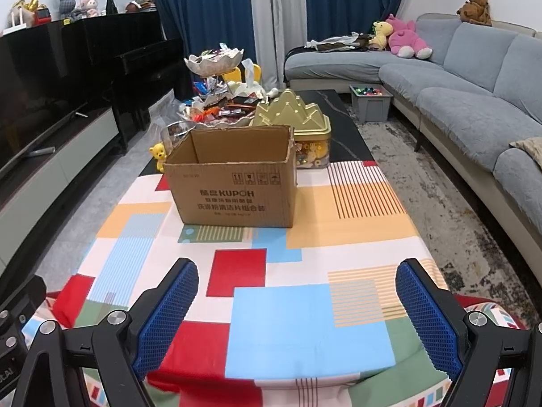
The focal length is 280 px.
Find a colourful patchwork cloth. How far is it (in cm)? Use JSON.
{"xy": [306, 303], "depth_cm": 38.7}
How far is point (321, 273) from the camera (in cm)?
43.4
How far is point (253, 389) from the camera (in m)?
0.29
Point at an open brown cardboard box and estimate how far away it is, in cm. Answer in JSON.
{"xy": [235, 177], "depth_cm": 46.0}
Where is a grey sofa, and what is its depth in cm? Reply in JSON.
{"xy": [517, 106], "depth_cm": 113.3}
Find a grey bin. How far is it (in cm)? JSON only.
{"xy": [369, 103], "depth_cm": 186.9}
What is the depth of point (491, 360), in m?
0.05
